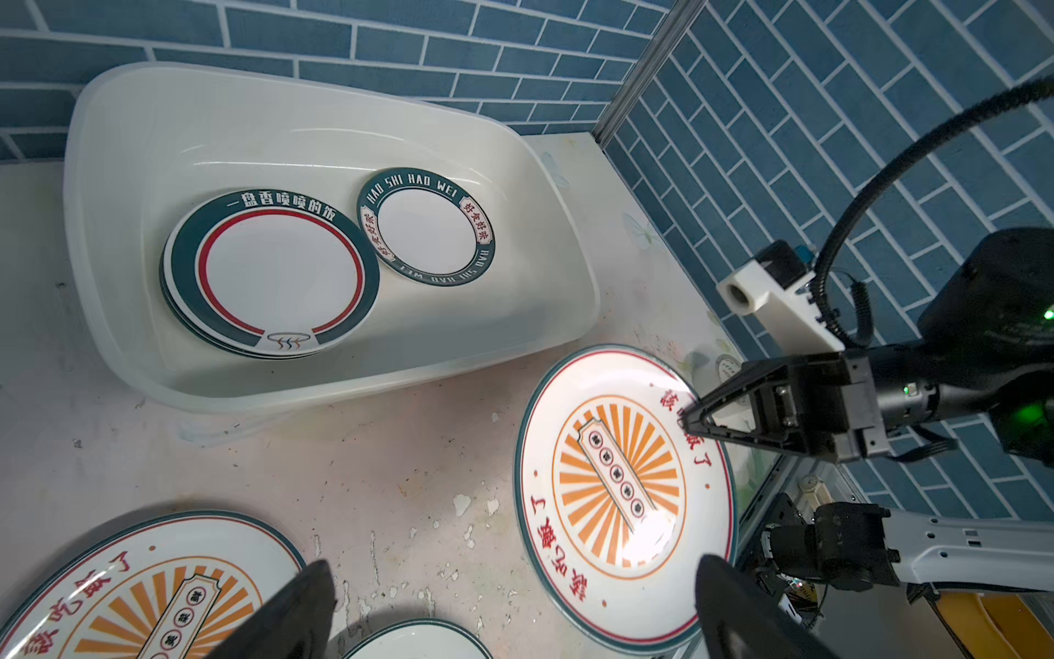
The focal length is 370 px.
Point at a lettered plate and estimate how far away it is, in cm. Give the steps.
Location: (426, 225)
Edge pixels: (370, 179), (481, 275)
Span in the image = sqrt((481 - 370)**2 + (275 - 179)**2) = 147 px
Actual span ~ 18.0 cm
Depth = focal length * actual span / span in the image = 370 * 18.0 / 147 = 45.3 cm
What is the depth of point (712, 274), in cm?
78.9
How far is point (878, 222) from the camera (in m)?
0.58
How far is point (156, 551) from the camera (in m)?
0.27
